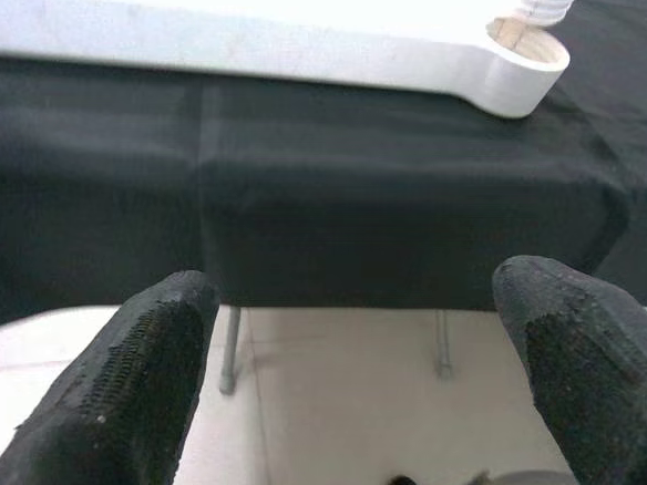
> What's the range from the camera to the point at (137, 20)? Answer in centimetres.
Estimated at 24.0 centimetres.
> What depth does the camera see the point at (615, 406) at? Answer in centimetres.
It's 6.3 centimetres away.
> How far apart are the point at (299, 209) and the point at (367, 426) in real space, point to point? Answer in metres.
approx 0.680 metres
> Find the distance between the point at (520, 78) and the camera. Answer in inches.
Its depth is about 10.9 inches.
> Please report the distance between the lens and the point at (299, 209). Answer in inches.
The camera is 10.2 inches from the point at (299, 209).
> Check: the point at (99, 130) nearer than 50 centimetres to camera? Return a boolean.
true
